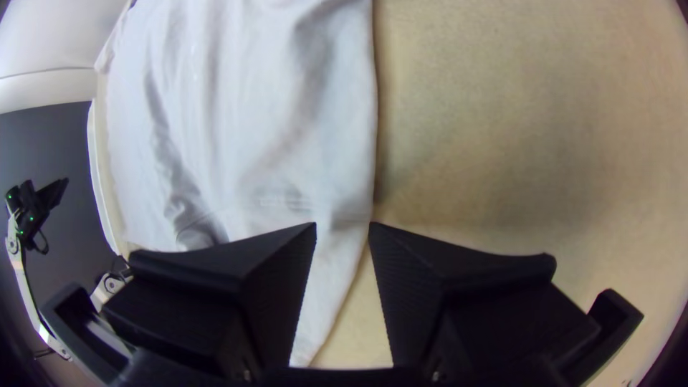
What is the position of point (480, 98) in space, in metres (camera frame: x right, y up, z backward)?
(0.059, 0.029, -0.093)

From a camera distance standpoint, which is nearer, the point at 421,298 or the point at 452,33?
the point at 421,298

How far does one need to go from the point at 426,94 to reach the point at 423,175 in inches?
1.46

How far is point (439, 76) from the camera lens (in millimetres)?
99

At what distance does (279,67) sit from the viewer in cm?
13.4

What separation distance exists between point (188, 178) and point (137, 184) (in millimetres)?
194

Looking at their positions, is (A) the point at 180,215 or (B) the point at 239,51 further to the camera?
(A) the point at 180,215

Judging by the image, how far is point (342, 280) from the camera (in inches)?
5.38

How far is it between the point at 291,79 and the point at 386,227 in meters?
0.095

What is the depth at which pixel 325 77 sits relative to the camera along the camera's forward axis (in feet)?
0.403

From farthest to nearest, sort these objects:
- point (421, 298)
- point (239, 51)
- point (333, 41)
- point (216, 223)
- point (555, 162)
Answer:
point (216, 223) → point (239, 51) → point (333, 41) → point (555, 162) → point (421, 298)

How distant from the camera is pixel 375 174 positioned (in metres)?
0.120

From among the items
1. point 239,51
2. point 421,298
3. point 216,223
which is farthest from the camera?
point 216,223

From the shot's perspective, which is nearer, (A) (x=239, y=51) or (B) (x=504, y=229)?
(B) (x=504, y=229)

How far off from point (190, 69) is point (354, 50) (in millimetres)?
156

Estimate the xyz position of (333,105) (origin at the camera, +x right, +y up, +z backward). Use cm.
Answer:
(-0.6, 3.0, -12.3)

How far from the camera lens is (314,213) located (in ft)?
0.449

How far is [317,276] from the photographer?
0.144 m

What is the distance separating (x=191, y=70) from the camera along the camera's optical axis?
0.174 m

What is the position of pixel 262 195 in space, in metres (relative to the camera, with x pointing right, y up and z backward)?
(-0.054, -0.020, -0.155)

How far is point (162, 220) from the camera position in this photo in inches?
9.61

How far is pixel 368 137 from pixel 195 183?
0.165m

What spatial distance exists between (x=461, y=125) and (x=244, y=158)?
133 millimetres
